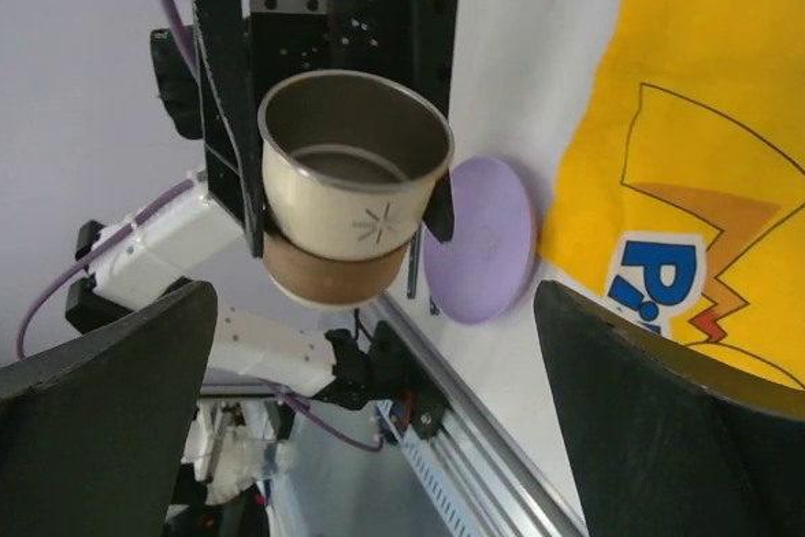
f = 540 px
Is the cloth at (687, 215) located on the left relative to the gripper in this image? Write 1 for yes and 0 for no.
0
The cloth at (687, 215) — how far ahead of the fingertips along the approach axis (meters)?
Around 0.191 m to go.
